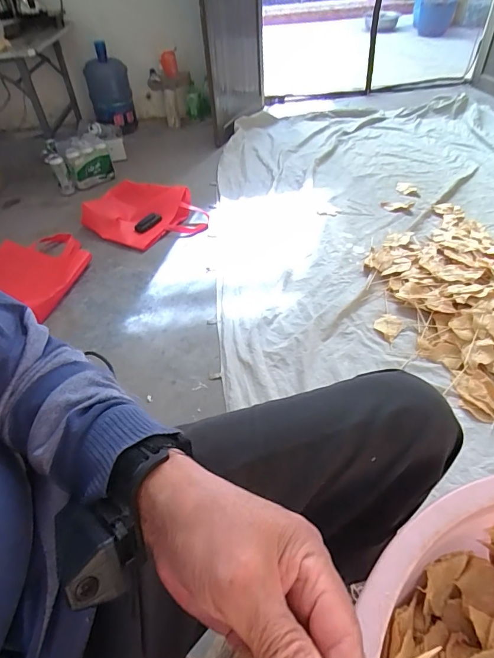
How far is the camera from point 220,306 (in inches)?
44.52

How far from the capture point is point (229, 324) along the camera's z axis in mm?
1083

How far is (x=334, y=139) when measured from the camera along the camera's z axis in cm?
185.6

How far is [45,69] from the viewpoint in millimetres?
1789

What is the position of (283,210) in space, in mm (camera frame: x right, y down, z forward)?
(144, -468, 1551)

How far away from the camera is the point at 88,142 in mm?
1509

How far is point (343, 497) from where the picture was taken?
349mm

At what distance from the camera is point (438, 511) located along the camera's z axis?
31.2cm

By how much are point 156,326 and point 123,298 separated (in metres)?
0.171

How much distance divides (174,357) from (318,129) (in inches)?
58.12

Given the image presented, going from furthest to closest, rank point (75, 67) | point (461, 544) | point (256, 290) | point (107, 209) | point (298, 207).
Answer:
1. point (75, 67)
2. point (298, 207)
3. point (107, 209)
4. point (256, 290)
5. point (461, 544)

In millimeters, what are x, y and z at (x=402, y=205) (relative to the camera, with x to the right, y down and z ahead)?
(570, -453, 1437)

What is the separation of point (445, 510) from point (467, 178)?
1628 mm

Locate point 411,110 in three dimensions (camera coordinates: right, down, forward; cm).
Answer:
(84.4, -112.0, 201.3)

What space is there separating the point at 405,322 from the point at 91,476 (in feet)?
3.102

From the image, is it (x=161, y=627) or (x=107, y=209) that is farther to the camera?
(x=107, y=209)

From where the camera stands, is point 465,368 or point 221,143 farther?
point 221,143

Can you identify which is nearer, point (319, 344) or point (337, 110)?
point (319, 344)

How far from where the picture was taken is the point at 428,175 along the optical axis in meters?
1.609

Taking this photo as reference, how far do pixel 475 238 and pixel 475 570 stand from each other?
3.794ft

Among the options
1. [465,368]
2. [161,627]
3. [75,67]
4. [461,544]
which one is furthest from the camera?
[75,67]

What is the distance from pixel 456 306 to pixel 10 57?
163.6 centimetres

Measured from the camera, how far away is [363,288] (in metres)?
1.133
